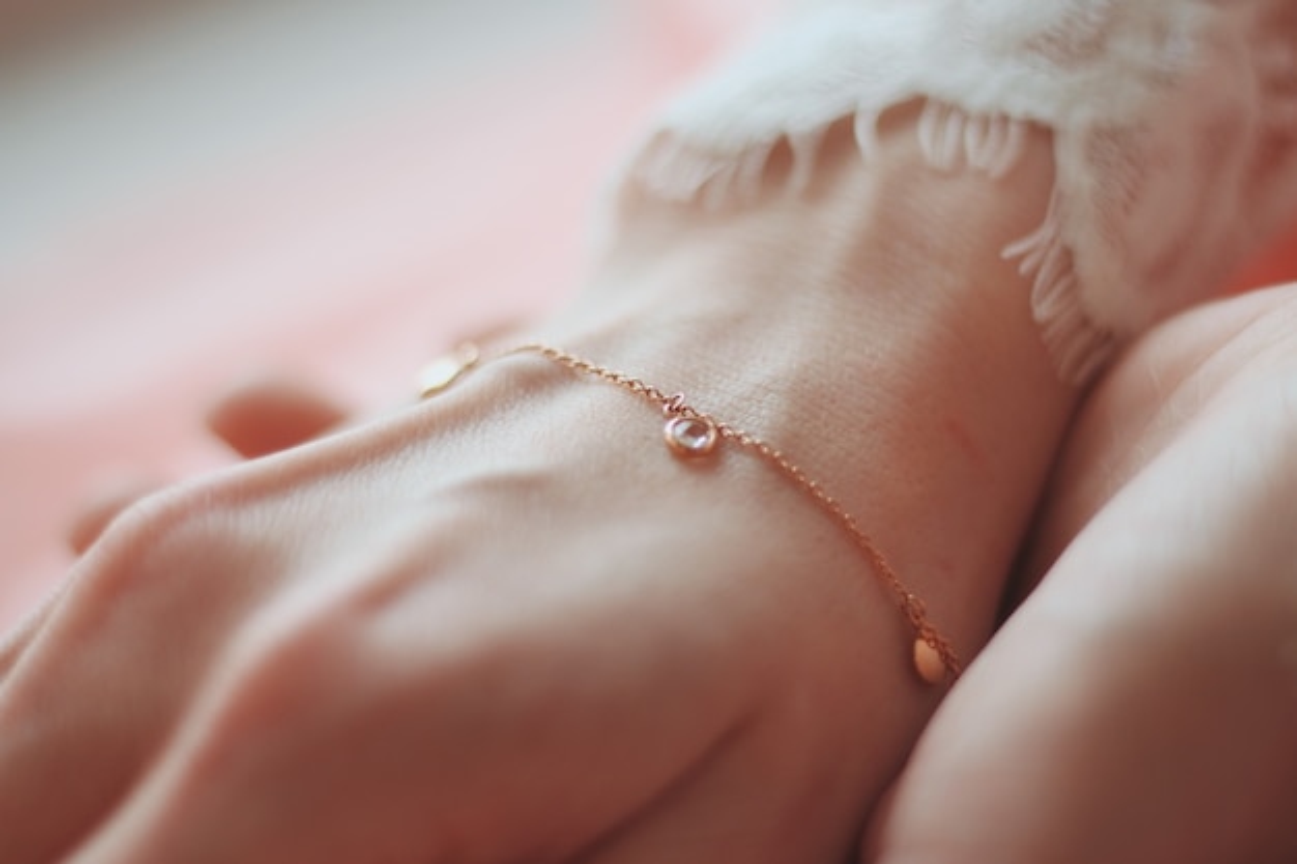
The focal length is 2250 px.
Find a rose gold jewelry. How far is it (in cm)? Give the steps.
Pixel: (703, 446)
Edges: (463, 347), (960, 666)
Apparent size = sqrt((960 - 463)^2 + (666 - 347)^2) = 591 px
Real size: about 6.3 cm
Depth = focal length * real size / apparent size = 2250 * 6.3 / 591 = 24.0 cm
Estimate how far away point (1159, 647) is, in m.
0.211
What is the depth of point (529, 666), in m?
0.214
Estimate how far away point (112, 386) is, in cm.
35.8
